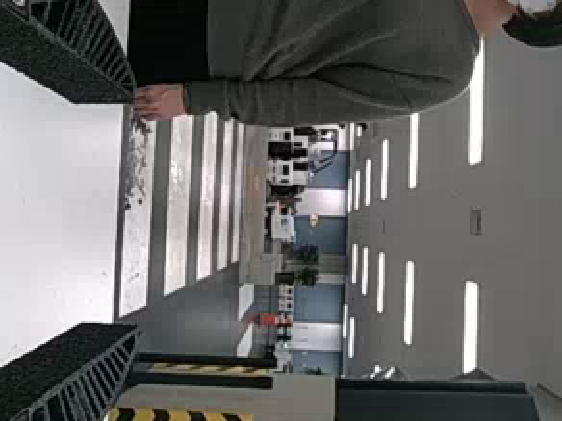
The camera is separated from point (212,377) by 2.2 metres.
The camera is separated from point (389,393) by 1.5 metres.
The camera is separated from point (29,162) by 0.4 metres.
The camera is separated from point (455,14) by 0.7 metres.
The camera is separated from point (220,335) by 5.3 metres.
